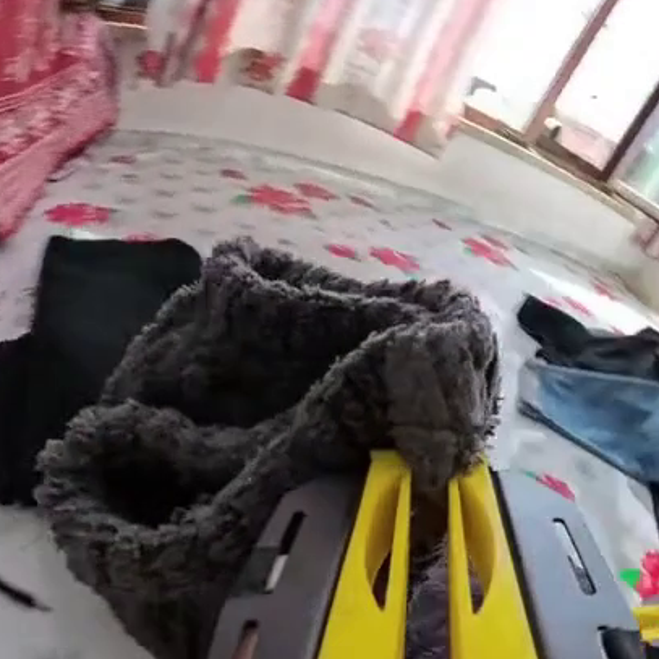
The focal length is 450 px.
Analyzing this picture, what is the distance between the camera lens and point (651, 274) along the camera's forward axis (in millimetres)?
2213

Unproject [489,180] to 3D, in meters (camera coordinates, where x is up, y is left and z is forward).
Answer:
(0.653, -0.638, 1.833)

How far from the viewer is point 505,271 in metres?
1.47

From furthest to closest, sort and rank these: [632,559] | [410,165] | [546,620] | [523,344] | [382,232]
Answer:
1. [410,165]
2. [382,232]
3. [523,344]
4. [632,559]
5. [546,620]

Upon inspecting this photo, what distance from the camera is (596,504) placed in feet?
1.93

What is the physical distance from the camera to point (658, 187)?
2150 mm

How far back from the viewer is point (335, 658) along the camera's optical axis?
0.197ft

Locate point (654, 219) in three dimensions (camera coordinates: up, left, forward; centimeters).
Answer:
(65.0, -155.7, 189.9)

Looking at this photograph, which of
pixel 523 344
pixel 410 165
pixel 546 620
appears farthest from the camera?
pixel 410 165

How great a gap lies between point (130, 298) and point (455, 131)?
149.0cm

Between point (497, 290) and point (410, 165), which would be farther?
point (410, 165)

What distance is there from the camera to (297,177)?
1493mm

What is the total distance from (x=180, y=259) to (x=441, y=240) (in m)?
0.98

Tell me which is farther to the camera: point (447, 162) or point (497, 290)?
point (447, 162)

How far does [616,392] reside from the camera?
0.79 metres

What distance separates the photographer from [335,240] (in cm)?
115.7

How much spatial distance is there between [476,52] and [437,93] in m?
0.21

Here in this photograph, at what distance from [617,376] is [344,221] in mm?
825

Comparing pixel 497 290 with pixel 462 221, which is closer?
pixel 497 290

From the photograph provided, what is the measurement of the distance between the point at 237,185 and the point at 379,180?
25.44 inches

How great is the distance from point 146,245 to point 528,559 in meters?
0.76

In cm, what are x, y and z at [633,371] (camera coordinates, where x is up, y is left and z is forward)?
(-6.0, -63.6, 81.9)

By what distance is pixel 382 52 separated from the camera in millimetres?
1416
